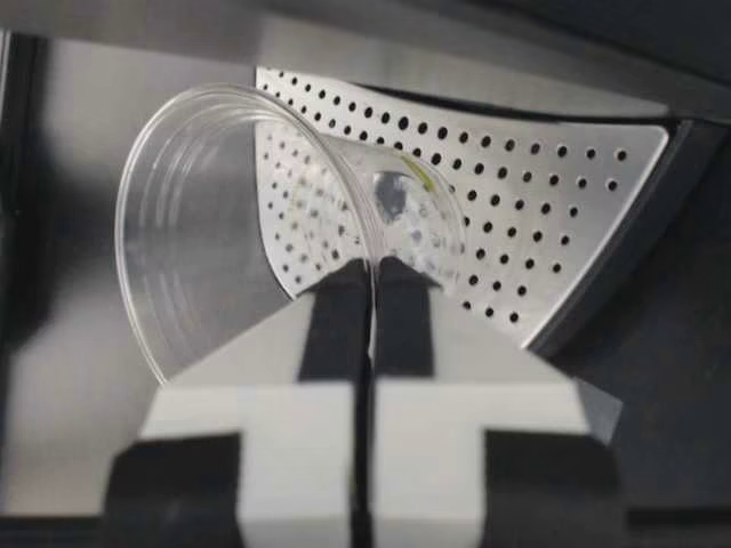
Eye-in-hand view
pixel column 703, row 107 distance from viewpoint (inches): 7
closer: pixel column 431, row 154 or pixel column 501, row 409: pixel column 501, row 409
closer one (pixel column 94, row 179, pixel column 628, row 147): pixel column 628, row 147
